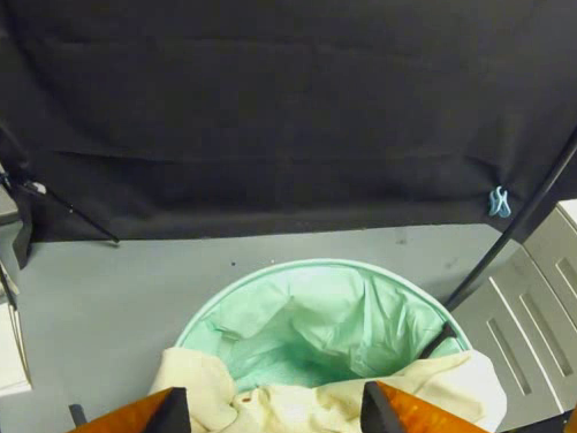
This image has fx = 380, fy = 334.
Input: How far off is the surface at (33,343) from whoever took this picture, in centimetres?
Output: 65.7 centimetres.
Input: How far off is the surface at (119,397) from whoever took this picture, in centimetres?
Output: 62.1 centimetres.
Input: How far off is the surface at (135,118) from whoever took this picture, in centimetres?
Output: 70.9 centimetres.
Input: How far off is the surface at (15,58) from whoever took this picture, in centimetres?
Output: 52.4 centimetres.
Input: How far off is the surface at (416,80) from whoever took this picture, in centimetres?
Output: 72.3 centimetres.
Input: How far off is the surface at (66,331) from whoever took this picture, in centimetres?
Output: 70.7 centimetres.
